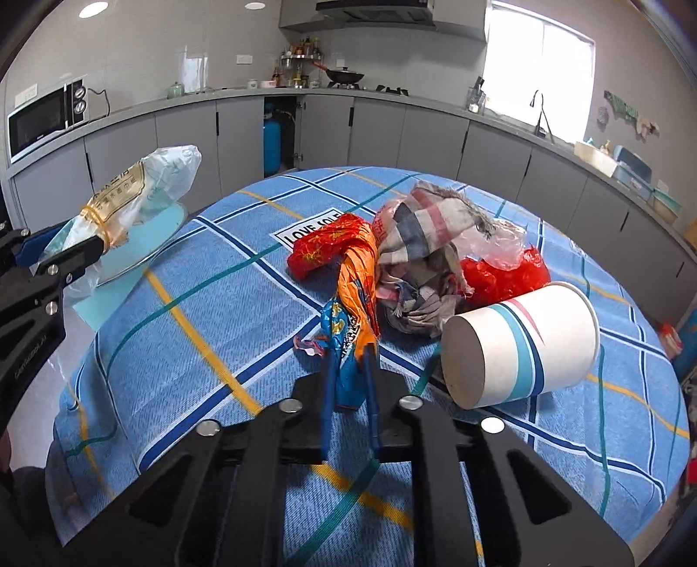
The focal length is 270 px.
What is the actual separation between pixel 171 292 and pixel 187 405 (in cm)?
8.9

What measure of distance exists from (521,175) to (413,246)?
1.71m

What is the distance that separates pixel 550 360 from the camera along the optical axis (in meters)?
0.10

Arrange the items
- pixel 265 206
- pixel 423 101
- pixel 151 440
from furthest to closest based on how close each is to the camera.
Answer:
pixel 423 101 → pixel 265 206 → pixel 151 440

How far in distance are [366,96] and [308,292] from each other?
185.5 cm

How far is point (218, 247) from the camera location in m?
0.21

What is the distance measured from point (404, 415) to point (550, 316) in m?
0.10

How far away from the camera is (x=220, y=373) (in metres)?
0.12

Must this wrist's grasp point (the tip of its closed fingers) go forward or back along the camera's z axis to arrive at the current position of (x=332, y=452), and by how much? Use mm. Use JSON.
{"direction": "back", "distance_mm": 25}

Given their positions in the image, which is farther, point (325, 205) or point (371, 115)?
point (371, 115)

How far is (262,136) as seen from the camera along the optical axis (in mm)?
1578

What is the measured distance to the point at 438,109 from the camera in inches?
52.78

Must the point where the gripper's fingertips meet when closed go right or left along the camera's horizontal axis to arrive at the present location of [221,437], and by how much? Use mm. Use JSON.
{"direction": "left", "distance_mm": 36}

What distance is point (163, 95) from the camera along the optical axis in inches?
45.68

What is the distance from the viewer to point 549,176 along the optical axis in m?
1.21

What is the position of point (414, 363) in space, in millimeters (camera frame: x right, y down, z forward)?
(42, 46, 153)

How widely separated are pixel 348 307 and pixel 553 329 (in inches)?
4.33

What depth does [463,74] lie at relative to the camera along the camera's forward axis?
1.49 meters

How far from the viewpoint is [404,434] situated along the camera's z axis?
6.7cm

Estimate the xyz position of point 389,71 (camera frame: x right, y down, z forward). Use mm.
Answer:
(379, -1842, 1745)

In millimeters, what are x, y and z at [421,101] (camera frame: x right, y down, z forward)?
(482, -1164, 1358)

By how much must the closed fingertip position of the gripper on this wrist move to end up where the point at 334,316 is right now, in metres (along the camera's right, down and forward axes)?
(-0.006, -0.021, 0.003)

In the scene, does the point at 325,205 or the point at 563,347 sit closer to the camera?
the point at 563,347

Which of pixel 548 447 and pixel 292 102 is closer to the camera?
pixel 548 447

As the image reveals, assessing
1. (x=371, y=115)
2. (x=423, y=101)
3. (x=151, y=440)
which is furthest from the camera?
(x=371, y=115)

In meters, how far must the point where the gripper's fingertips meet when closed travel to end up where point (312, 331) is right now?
0.04

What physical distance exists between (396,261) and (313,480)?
0.12 metres
